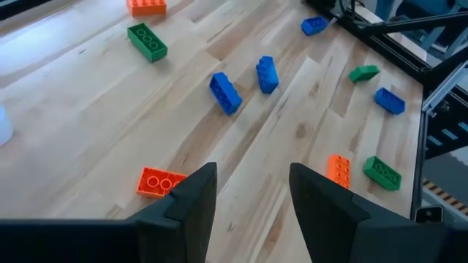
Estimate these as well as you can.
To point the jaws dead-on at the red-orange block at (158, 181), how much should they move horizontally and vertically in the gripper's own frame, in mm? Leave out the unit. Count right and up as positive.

-107, -101

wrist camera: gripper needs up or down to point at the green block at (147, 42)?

up

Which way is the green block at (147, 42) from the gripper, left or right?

left

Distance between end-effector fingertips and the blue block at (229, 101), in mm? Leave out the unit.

276

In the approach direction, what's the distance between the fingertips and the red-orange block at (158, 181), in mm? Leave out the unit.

160

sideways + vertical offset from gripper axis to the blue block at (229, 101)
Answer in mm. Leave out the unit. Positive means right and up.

-20, -25

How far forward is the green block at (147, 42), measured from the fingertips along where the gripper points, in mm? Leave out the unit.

319

